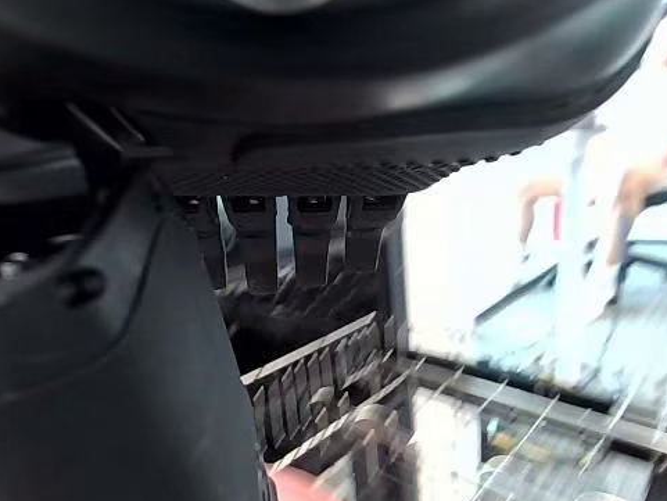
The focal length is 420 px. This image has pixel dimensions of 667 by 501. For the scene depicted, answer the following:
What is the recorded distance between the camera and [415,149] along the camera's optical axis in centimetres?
6.7

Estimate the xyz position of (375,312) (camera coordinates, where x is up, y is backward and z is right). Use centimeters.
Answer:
(-8.9, -60.6, 5.8)

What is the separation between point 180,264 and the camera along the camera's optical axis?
62mm

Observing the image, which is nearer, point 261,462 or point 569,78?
point 569,78

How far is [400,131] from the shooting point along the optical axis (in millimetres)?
62

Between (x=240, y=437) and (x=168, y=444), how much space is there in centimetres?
1.9

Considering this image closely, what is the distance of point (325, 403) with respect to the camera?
1.724 feet

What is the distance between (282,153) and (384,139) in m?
0.016

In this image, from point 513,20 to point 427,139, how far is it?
19mm

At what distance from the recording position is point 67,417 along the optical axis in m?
0.050

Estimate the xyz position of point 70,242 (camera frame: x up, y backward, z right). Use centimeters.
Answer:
(0.1, -4.9, -3.2)

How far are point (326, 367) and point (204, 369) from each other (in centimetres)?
48.2

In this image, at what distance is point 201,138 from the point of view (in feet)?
0.193

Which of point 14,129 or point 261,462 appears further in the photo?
point 261,462

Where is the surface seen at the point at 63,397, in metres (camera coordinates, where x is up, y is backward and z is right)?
(-0.018, -0.049, -0.033)

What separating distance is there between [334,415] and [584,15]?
540mm

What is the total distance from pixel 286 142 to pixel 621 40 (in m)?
0.045

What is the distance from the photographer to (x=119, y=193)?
0.053m

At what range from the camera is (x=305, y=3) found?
47mm

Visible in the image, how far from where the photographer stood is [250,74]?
0.052 meters

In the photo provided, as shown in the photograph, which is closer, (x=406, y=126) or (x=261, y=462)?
(x=406, y=126)
